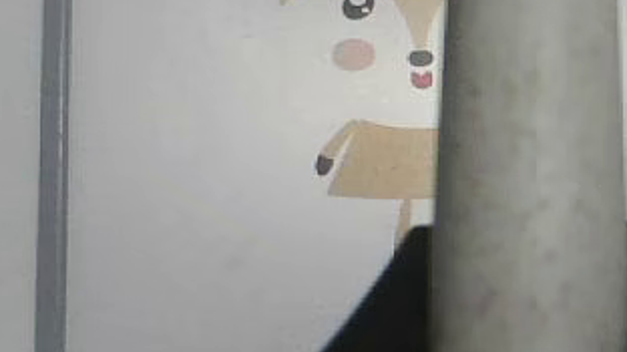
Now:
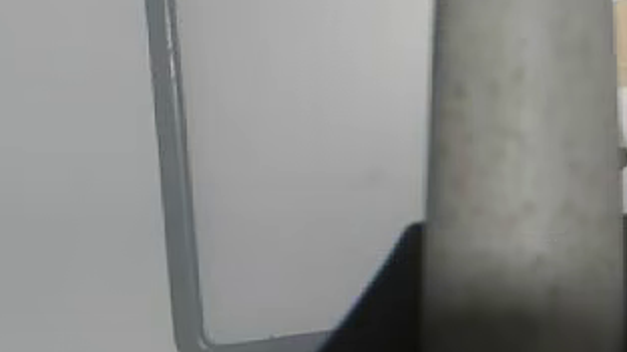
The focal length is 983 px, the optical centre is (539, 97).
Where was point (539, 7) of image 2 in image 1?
moved
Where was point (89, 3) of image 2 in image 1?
out of view
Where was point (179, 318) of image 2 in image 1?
out of view
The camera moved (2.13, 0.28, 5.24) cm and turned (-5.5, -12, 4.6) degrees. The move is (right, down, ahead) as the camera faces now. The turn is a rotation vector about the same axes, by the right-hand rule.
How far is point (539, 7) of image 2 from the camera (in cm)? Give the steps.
In image 1: it moved, so can't triangulate
Estimated depth ≈ 8.8 cm
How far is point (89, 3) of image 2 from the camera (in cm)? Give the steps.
In image 1: out of view, so can't triangulate
Estimated depth ≈ 27.2 cm
